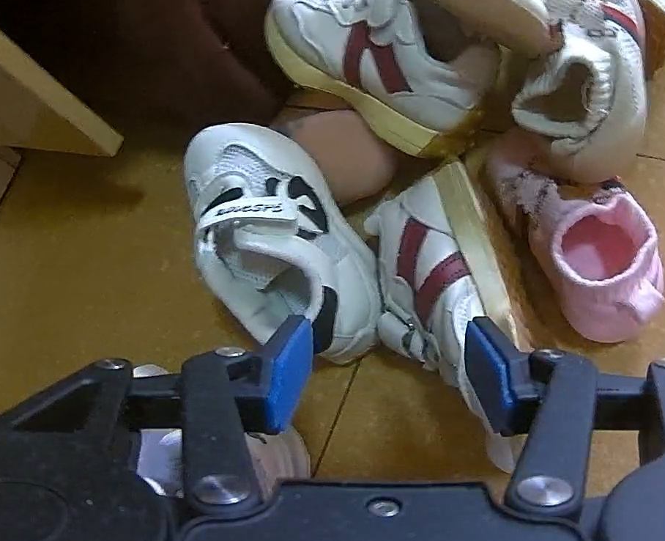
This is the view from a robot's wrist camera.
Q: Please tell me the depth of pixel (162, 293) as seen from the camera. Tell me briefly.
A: Pixel (162, 293) is at a depth of 38.9 centimeters.
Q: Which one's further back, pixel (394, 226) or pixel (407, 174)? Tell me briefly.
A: Checking pixel (394, 226) against pixel (407, 174), the farther from the camera turns out to be pixel (407, 174).
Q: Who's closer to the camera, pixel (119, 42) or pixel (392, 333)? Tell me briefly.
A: Comparing pixel (119, 42) with pixel (392, 333), the nearer to the camera is pixel (392, 333).
